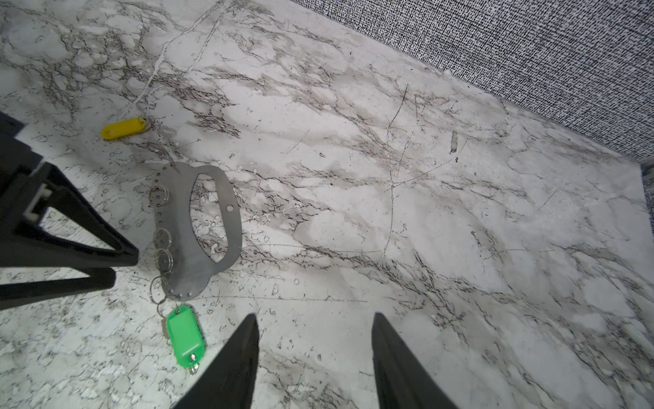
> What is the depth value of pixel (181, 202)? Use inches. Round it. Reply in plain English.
Somewhere near 10 inches.
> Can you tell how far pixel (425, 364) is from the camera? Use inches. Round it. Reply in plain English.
Approximately 9 inches.
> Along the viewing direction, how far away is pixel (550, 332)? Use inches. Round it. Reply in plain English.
Somewhere near 10 inches.
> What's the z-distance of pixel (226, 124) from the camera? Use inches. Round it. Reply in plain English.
Around 12 inches.
